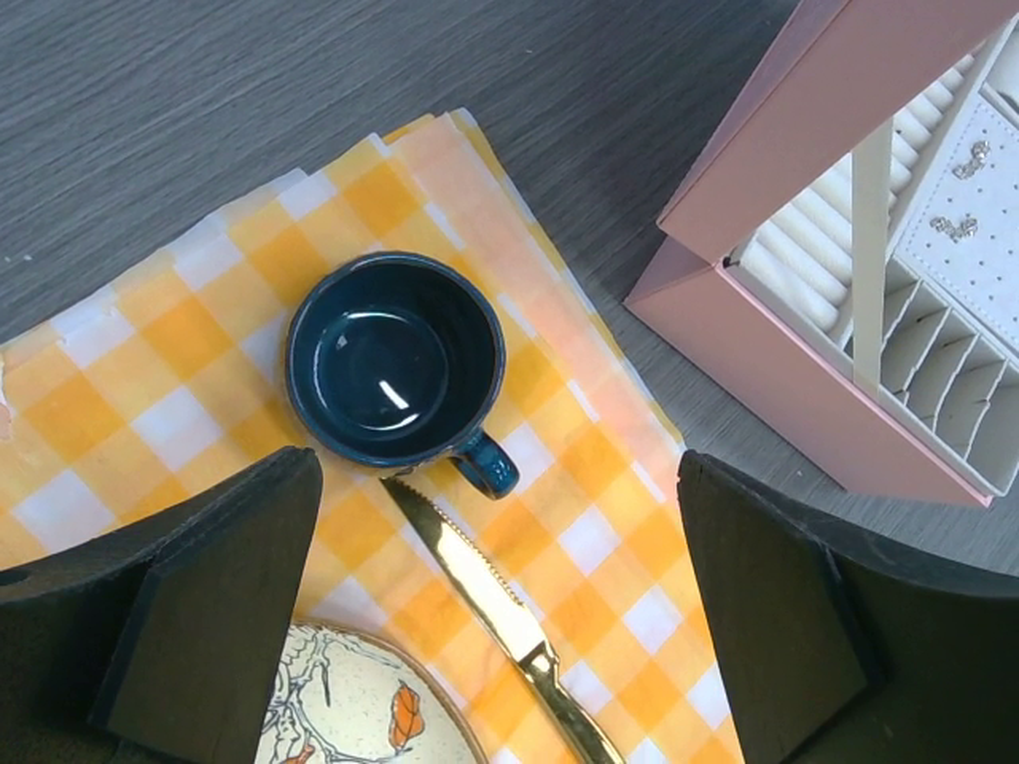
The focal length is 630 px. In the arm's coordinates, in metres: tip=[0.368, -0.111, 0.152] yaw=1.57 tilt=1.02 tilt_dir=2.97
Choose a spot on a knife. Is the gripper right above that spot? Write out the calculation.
Knife: at (515, 627)
Spot straight below the gripper: (444, 461)
Offset right in the picture ≈ 0.044 m
Offset up in the picture ≈ -0.074 m
Picture right, in the arm's axes = (cos(yaw), sin(yaw)) = (cos(1.57), sin(1.57)) = (0.001, 1.000)
Picture up, in the arm's axes = (-sin(yaw), cos(yaw)) = (-1.000, 0.001)
Move = offset right · picture right + offset up · picture up = 0.044 · (0.001, 1.000) + (-0.074) · (-1.000, 0.001) = (0.074, 0.044) m
Target = tip + move = (0.368, -0.111) + (0.074, 0.044) = (0.442, -0.067) m
Distance to move = √(0.074² + 0.044²) = 0.086 m
Lined up (within 0.02 m)? 0.086 ≥ 0.02, so no
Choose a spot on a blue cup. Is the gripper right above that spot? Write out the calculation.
Blue cup: at (394, 343)
Spot straight below the gripper: (444, 461)
Offset right in the picture ≈ -0.013 m
Offset up in the picture ≈ 0.051 m
Picture right, in the arm's axes = (cos(yaw), sin(yaw)) = (cos(1.57), sin(1.57)) = (0.001, 1.000)
Picture up, in the arm's axes = (-sin(yaw), cos(yaw)) = (-1.000, 0.001)
Move = offset right · picture right + offset up · picture up = -0.013 · (0.001, 1.000) + 0.051 · (-1.000, 0.001) = (-0.051, -0.013) m
Target = tip + move = (0.368, -0.111) + (-0.051, -0.013) = (0.317, -0.124) m
Distance to move = √((-0.051)² + (-0.013)²) = 0.053 m
Lined up (within 0.02 m)? 0.053 ≥ 0.02, so no
